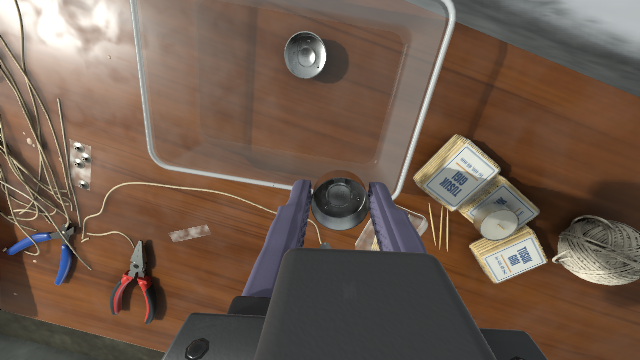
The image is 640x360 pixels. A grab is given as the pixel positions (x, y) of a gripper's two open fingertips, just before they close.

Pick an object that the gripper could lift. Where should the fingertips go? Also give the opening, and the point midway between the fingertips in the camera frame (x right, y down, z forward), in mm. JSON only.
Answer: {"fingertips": [[416, 189], [463, 131]], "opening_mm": 77, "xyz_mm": [129, -20, 266]}

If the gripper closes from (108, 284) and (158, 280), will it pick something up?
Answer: Yes

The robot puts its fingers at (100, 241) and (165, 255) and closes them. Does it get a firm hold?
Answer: No

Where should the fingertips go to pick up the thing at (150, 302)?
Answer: [[109, 281], [166, 297]]

